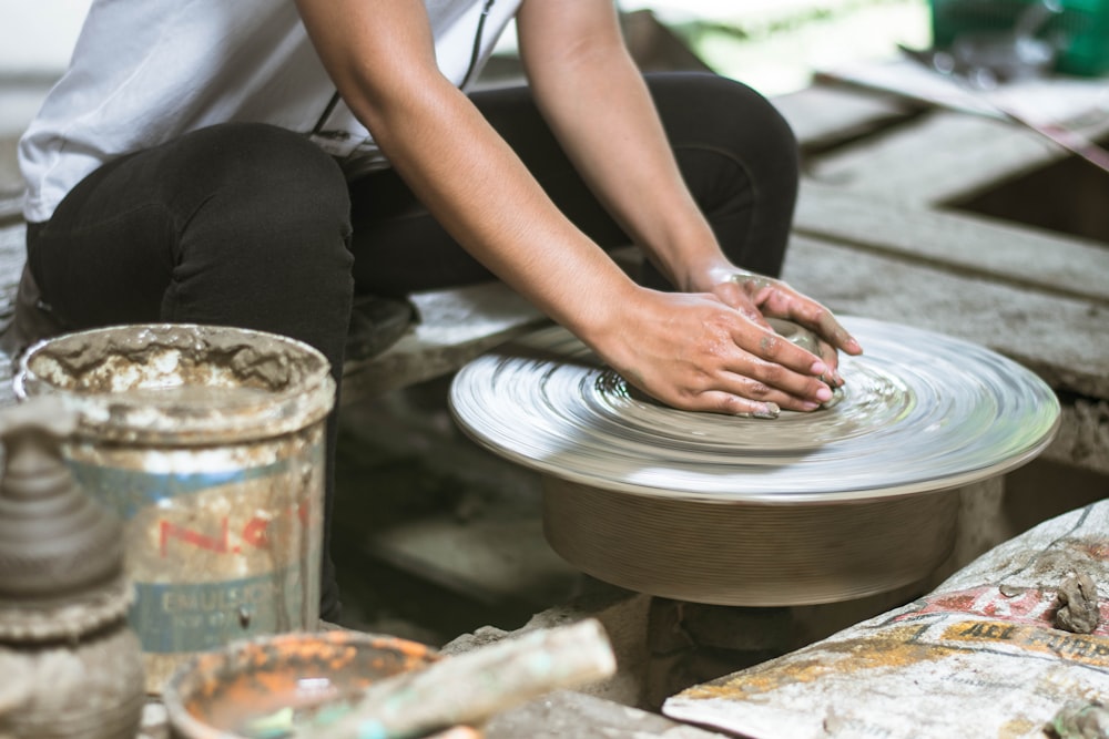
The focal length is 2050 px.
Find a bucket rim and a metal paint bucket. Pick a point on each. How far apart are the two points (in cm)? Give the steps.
Bucket rim: at (199, 418), depth ~ 112.6 cm
Metal paint bucket: at (201, 474), depth ~ 114.1 cm
Offset in the image plane ~ 3.2 cm
Depth offset = 114.1 - 112.6 = 1.5 cm
Distance = sqrt(offset in the image plane**2 + depth offset**2) = sqrt(3.2**2 + 1.5**2) = 3.5 cm
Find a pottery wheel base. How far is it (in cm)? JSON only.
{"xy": [761, 469], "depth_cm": 140.8}
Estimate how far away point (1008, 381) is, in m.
1.586
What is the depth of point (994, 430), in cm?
148.4
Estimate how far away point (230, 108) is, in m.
1.501
